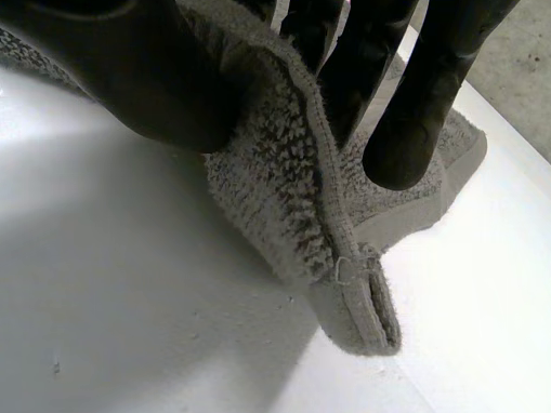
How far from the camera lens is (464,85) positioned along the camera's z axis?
0.594 metres

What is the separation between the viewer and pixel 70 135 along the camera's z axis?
0.441 ft

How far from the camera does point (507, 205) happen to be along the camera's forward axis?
35.1cm

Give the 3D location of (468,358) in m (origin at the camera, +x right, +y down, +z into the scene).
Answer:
(0.085, 0.067, 0.193)

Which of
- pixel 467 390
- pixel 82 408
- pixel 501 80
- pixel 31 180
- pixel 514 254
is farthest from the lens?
pixel 501 80

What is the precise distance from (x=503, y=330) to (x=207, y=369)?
173mm

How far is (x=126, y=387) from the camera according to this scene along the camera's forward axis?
10.5 centimetres

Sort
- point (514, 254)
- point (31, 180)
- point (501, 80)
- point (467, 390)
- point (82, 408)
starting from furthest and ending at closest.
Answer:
point (501, 80) > point (514, 254) > point (467, 390) > point (31, 180) > point (82, 408)

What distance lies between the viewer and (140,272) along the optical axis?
12.2cm

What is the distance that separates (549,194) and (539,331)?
0.282 m

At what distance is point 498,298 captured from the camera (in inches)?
9.53

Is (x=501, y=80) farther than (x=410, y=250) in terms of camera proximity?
Yes

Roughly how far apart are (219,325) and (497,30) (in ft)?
2.034

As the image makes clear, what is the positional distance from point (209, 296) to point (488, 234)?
229mm

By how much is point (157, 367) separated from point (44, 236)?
0.152 feet

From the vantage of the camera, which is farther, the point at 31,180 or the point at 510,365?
the point at 510,365

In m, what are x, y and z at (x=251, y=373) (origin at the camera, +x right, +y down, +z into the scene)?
(-0.007, 0.049, 0.126)

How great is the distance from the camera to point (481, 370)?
193 millimetres

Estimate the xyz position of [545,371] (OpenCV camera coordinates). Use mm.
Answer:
(137, 84, 225)

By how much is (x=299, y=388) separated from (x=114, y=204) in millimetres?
80

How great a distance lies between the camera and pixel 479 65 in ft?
1.983

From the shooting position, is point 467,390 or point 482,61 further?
point 482,61

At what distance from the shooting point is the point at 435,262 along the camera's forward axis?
8.82 inches
